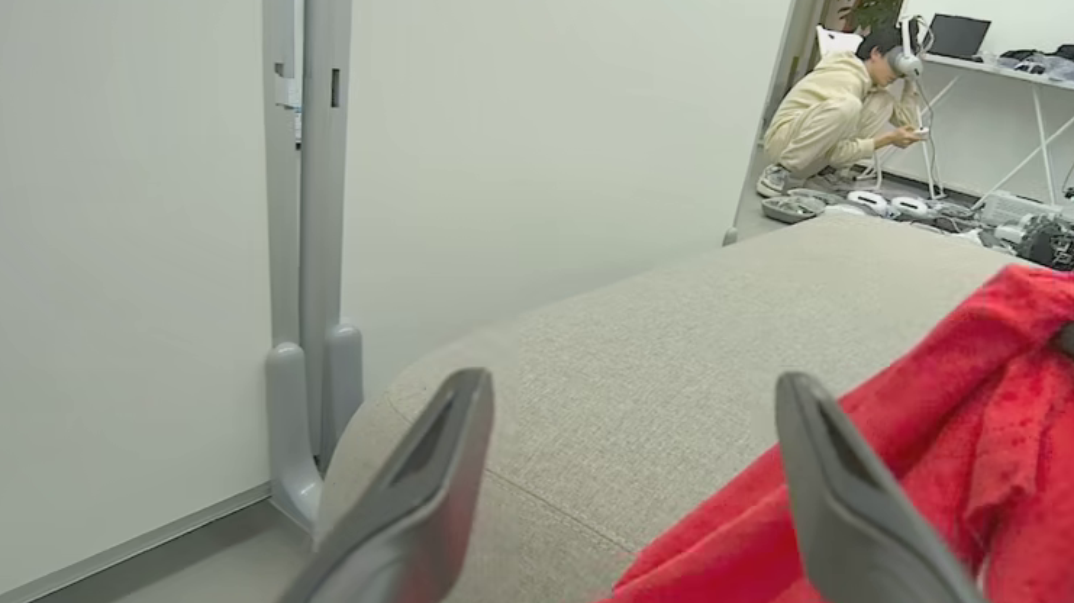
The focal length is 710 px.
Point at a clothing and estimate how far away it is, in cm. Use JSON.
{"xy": [834, 112], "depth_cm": 326.0}
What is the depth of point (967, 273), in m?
0.91
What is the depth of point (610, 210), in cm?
110.4
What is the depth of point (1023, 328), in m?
0.17
